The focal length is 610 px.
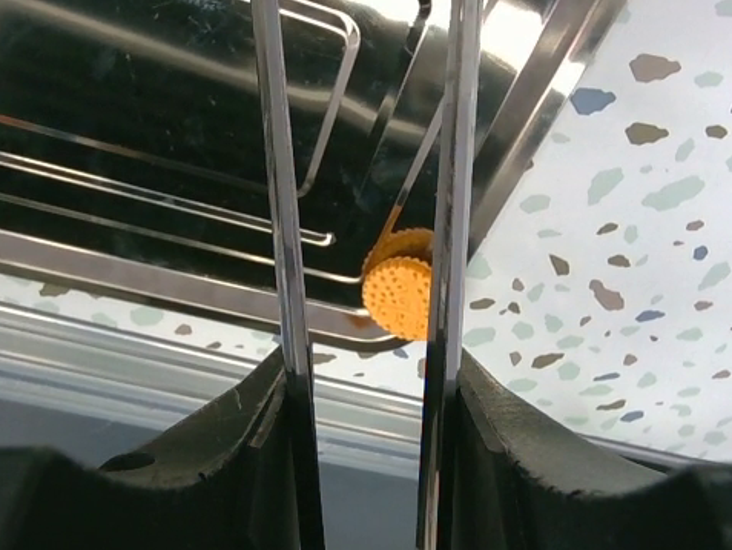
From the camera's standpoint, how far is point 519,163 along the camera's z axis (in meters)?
0.26

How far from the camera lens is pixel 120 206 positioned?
0.950ft

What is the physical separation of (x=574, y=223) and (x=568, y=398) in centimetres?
15.1

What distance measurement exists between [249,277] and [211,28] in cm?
13.1

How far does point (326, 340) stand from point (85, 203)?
14.1 centimetres

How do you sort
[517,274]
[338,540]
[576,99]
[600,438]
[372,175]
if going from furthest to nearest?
[338,540] → [600,438] → [517,274] → [372,175] → [576,99]

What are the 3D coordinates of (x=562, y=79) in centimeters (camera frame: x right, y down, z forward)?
(7.7, -7.7, 23.5)

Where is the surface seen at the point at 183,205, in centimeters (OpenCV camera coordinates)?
(-8.7, -3.3, 28.9)

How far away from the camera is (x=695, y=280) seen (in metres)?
0.32

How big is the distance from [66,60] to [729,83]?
0.888ft

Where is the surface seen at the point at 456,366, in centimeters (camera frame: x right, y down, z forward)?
(1.8, 1.8, 11.7)

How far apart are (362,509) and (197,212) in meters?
0.31

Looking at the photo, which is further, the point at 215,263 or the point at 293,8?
the point at 215,263

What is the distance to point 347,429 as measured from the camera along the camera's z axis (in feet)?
1.37

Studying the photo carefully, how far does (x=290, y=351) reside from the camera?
0.13 m

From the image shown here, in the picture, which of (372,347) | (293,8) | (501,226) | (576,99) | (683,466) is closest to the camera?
(683,466)

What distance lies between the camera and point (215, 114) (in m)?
0.26

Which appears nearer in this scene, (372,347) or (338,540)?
(372,347)

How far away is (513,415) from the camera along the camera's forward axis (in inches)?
3.65

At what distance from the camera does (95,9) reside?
0.23m

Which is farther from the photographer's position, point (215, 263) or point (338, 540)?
point (338, 540)

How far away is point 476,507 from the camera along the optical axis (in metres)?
0.08

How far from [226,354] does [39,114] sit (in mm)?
168
